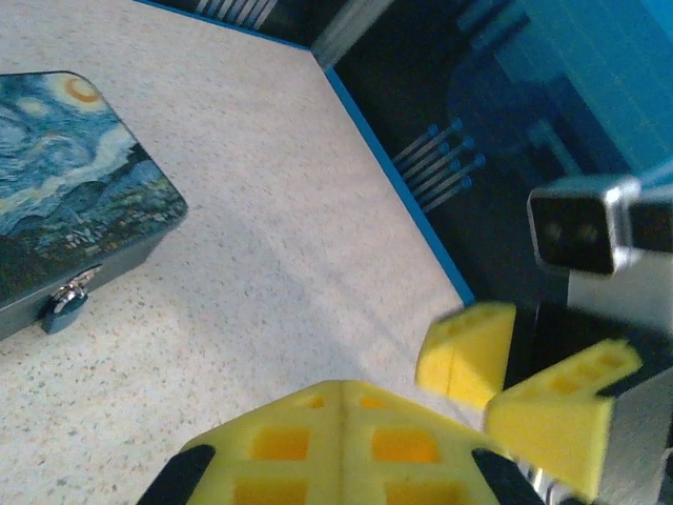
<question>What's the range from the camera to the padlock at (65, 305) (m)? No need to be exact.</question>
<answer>It's about 0.25 m away.</answer>
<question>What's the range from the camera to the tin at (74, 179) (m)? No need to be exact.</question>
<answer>It's about 0.25 m away.</answer>
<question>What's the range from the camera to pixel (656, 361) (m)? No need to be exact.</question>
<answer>It's about 0.15 m away.</answer>
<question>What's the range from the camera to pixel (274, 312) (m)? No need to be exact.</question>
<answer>It's about 0.40 m away.</answer>
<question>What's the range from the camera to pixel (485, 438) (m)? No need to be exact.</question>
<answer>It's about 0.07 m away.</answer>
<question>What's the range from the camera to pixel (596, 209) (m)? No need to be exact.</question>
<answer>It's about 0.18 m away.</answer>
